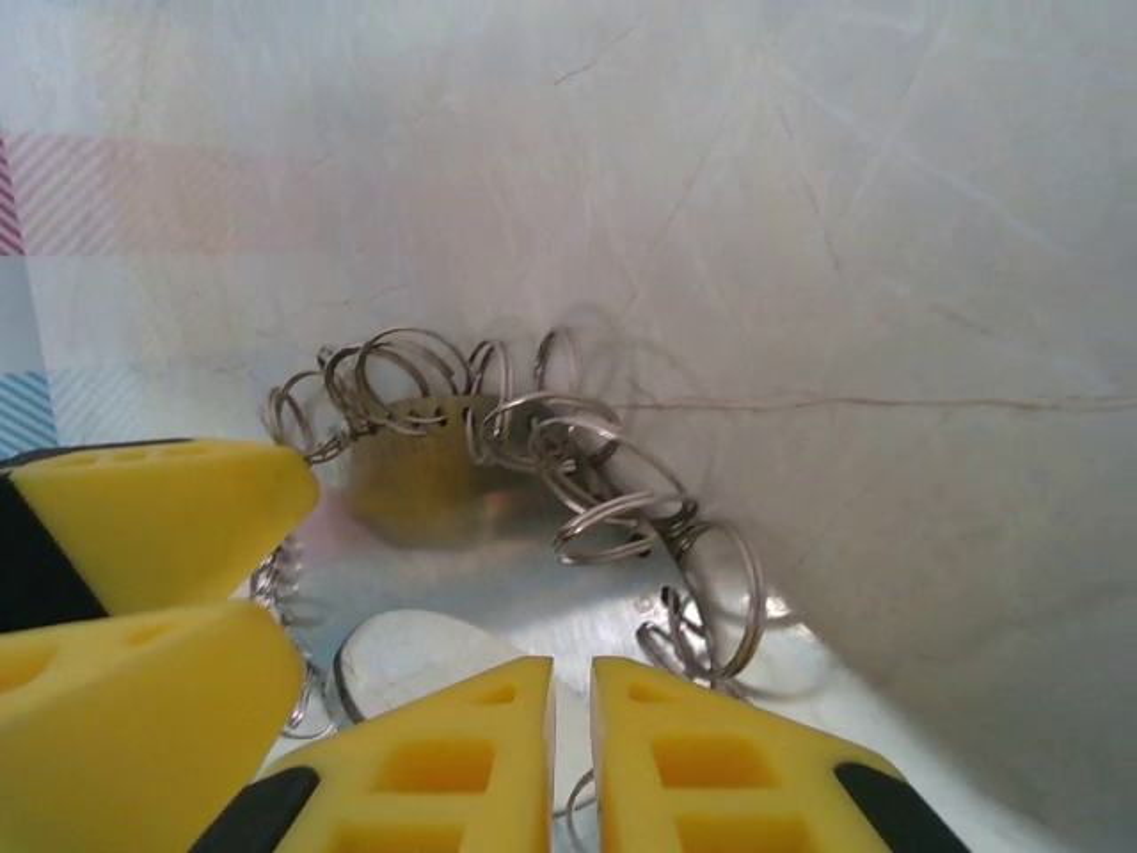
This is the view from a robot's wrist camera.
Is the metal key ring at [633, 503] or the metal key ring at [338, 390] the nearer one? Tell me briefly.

The metal key ring at [633, 503] is in front.

